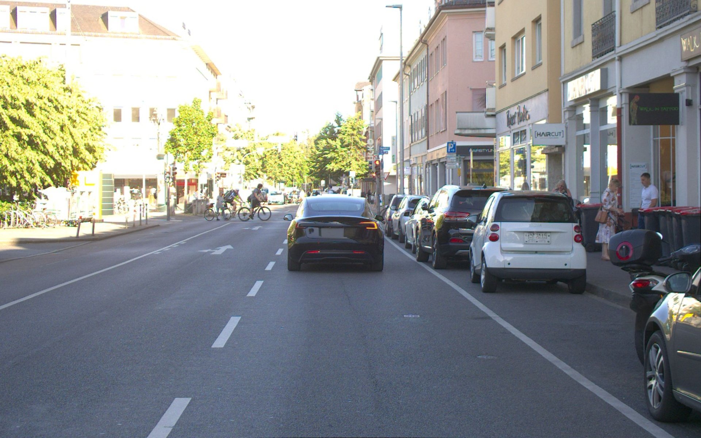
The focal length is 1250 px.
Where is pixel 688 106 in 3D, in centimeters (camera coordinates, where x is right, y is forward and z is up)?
(634, 2334, 200)

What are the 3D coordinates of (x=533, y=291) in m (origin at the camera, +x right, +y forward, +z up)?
(2.83, 19.12, -1.17)

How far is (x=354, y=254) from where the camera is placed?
902 inches

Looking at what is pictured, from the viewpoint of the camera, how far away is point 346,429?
8.08 m

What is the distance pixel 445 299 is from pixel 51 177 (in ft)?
116

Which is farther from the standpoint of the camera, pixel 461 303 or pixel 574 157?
pixel 574 157

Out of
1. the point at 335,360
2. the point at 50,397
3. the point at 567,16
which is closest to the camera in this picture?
the point at 50,397

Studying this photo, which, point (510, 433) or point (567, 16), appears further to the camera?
point (567, 16)

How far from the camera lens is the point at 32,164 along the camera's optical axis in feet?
161

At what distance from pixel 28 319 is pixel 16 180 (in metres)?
36.2

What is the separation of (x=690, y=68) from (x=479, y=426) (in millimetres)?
16730

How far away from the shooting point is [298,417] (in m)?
8.44

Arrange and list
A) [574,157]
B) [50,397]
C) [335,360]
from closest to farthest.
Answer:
[50,397]
[335,360]
[574,157]

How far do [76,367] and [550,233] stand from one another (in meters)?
9.74

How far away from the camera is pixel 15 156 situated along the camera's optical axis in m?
49.0

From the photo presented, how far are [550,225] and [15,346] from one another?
30.0ft

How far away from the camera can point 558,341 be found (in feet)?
43.2

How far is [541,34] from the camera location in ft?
132

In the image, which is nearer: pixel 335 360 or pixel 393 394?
pixel 393 394

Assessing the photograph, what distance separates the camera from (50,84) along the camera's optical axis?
53458 millimetres

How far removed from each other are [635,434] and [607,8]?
78.7 feet

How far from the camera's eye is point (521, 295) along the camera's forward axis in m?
18.6

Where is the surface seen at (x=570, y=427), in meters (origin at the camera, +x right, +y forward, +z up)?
(1.46, 8.20, -1.39)
